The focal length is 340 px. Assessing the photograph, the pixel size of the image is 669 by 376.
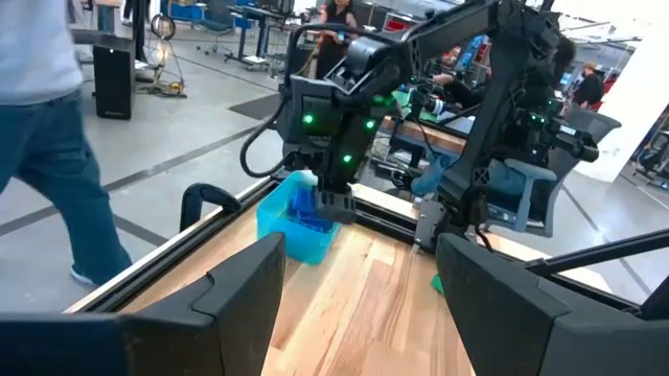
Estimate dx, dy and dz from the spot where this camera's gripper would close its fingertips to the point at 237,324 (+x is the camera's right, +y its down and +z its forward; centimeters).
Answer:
(-3.0, 0.7, -4.3)

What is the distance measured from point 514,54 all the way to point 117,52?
3.130 metres

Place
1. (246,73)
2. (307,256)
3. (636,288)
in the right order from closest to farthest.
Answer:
(307,256) < (636,288) < (246,73)

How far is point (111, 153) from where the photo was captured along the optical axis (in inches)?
94.87

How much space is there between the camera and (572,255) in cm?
57.8

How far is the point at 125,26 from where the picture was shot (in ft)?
12.395

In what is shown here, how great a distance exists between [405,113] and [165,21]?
411.3cm

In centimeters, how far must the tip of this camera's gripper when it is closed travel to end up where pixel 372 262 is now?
48.4

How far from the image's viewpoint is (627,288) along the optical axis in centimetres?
234.6

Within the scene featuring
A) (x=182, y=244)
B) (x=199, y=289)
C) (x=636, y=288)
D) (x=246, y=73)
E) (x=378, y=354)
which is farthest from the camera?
(x=246, y=73)

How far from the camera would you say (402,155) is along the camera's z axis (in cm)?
302.6

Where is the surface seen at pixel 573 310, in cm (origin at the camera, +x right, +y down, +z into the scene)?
(4.3, 2.2, 6.1)

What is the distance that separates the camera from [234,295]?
0.066 metres

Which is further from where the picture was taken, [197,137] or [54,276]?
[197,137]

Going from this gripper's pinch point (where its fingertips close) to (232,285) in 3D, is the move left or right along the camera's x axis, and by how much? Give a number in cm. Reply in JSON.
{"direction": "left", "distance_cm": 3.1}

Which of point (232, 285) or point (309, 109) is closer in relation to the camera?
point (232, 285)

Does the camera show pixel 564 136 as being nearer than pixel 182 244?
No

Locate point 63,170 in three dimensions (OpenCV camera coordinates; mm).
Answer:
(-825, -61, 1011)

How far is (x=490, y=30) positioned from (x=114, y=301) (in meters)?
0.561

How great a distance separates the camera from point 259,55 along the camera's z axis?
235.18 inches

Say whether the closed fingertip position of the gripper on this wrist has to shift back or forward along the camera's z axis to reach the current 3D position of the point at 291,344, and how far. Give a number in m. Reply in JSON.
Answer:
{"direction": "forward", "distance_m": 0.289}

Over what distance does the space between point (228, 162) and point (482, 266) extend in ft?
9.199

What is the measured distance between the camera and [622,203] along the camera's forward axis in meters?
4.074

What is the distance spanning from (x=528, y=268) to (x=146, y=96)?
3945mm

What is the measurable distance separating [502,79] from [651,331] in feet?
1.801

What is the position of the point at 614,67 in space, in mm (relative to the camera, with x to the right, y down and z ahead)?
(3483, -1554, 4206)

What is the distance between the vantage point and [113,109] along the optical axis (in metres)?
2.887
